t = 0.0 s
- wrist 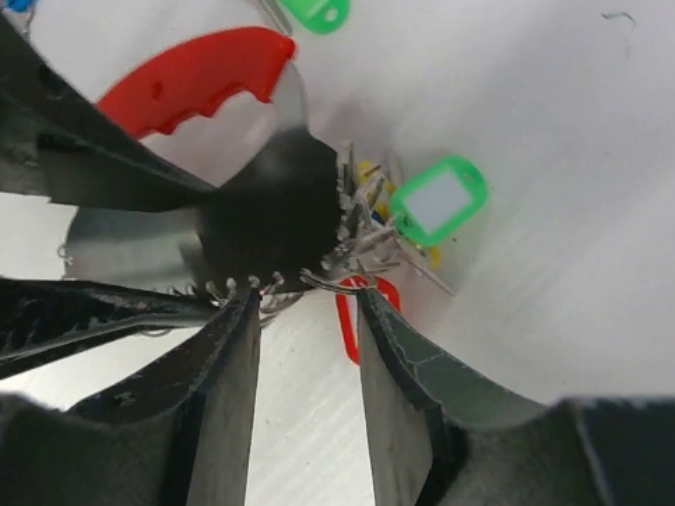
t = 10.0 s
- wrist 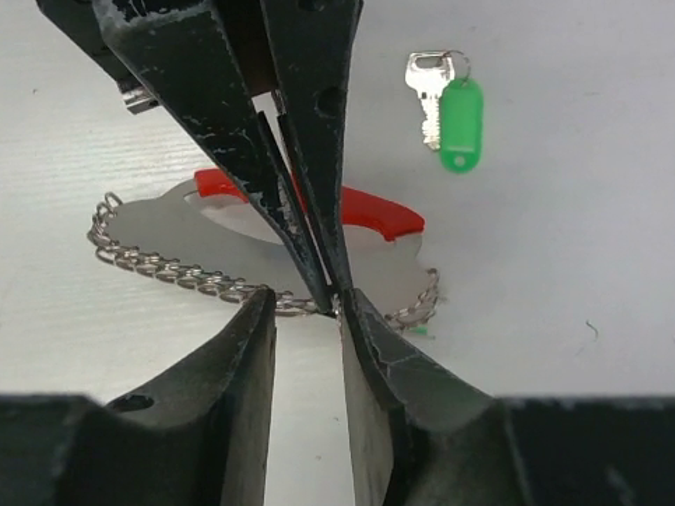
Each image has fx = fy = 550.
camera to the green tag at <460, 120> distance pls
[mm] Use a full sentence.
Relative to the camera, the green tag at <460, 120> sits at a depth of 277 millimetres.

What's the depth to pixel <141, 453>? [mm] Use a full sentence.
In this image, the depth of pixel <141, 453> is roughly 41 millimetres.

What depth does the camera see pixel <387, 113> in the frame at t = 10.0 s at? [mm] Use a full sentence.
Along the camera's viewing axis, pixel <387, 113> in the frame at t = 10.0 s is 282 millimetres out.

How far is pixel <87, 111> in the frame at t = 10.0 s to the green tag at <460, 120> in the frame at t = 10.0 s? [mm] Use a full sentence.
A straight line from pixel <87, 111> in the frame at t = 10.0 s to the green tag at <460, 120> in the frame at t = 10.0 s would be 193 millimetres long.

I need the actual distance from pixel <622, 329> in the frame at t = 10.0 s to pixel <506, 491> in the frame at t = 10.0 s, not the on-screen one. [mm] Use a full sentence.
As the crow flies, pixel <622, 329> in the frame at t = 10.0 s to pixel <506, 491> in the frame at t = 10.0 s is 278 millimetres.

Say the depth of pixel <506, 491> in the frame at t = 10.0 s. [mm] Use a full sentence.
Relative to the camera, pixel <506, 491> in the frame at t = 10.0 s sits at a depth of 36 millimetres.

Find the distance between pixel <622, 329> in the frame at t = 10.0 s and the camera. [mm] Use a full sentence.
Pixel <622, 329> in the frame at t = 10.0 s is at a depth of 280 millimetres.

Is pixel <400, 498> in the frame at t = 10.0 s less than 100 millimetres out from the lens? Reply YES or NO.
YES

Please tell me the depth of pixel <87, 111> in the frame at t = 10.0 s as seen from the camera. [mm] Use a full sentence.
The depth of pixel <87, 111> in the frame at t = 10.0 s is 276 millimetres.

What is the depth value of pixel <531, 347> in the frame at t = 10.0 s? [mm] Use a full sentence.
Relative to the camera, pixel <531, 347> in the frame at t = 10.0 s sits at a depth of 277 millimetres.

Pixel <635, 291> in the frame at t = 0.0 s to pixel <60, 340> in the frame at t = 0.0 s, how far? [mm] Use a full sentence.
The distance of pixel <635, 291> in the frame at t = 0.0 s from pixel <60, 340> in the frame at t = 0.0 s is about 174 millimetres.

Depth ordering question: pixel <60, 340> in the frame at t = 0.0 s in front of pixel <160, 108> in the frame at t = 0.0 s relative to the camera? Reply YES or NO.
YES

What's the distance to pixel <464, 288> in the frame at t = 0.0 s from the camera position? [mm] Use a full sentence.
From the lens, pixel <464, 288> in the frame at t = 0.0 s is about 200 millimetres away.

